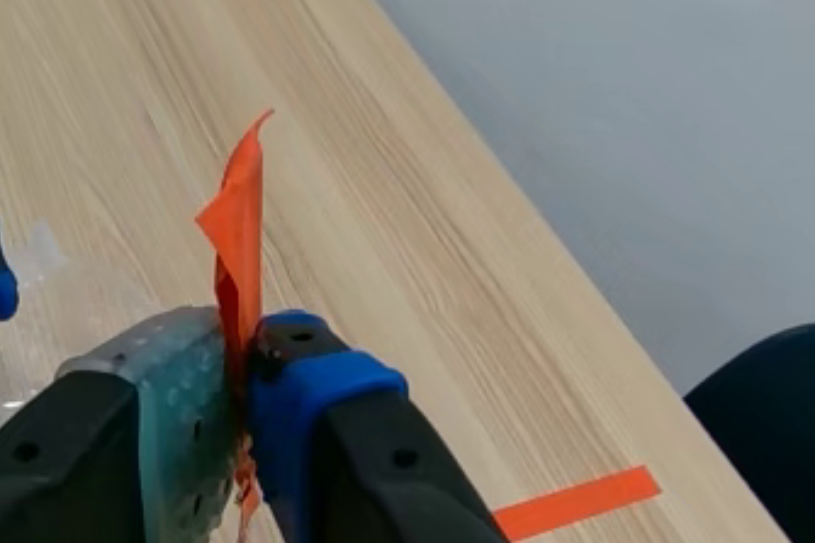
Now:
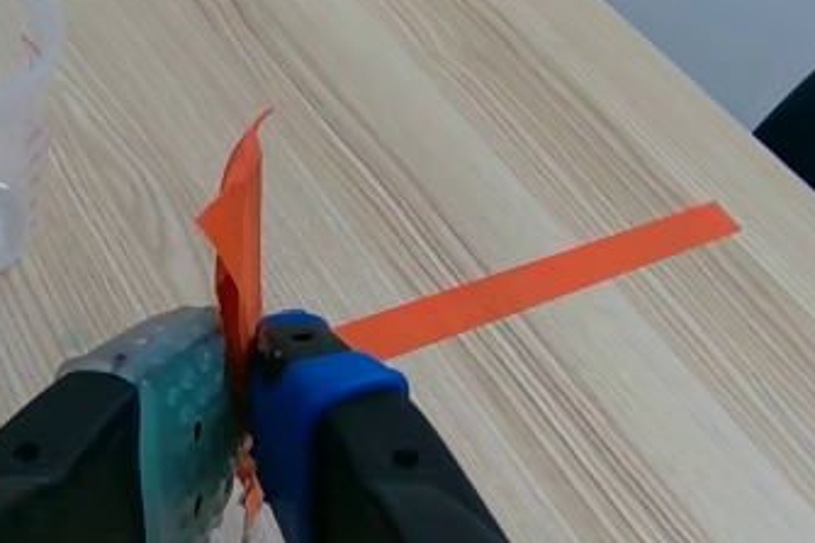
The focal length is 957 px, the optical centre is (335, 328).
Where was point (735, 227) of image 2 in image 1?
[657, 490]
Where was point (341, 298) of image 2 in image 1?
hidden
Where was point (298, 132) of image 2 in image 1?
hidden
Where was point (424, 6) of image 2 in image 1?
[434, 268]
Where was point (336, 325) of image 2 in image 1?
out of view
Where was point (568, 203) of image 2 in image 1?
[526, 460]
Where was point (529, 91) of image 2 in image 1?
[508, 354]
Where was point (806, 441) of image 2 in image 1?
out of view
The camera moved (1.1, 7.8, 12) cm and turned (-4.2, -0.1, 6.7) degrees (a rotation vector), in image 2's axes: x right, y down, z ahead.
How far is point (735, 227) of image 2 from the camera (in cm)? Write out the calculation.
Match in image 1: (657, 490)
Lens distortion: small
Without the rotation = (657, 490) rotated by (4.2, 0.1, -6.7) degrees = (669, 381)
Shift in y = 381 - 227 = 154 px
Pixels from centre = 381 - 328 = 53 px
Depth = (focal length * move down - pixels from centre * move ahead) / shift = (957 * 7.8 - 53 * 12) / 154 = (7464.6 - 636) / 154 = 6828.6 / 154 = 44.3 cm
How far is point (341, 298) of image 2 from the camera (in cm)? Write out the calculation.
Match in image 1: hidden, so can't triangulate
Estimated depth ≈ 36.2 cm
